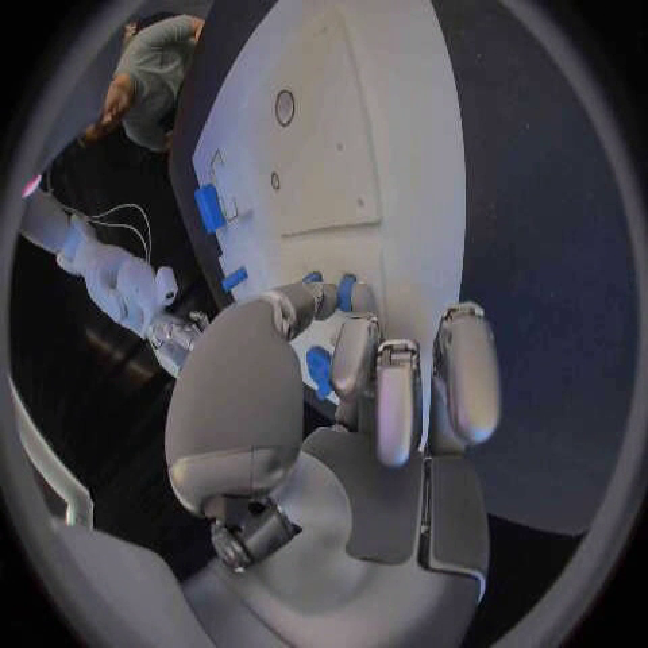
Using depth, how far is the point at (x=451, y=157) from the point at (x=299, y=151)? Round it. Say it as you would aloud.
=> eleven centimetres
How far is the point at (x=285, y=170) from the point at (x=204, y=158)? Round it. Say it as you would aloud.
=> twenty centimetres
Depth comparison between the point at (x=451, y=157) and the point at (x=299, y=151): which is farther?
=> the point at (x=299, y=151)
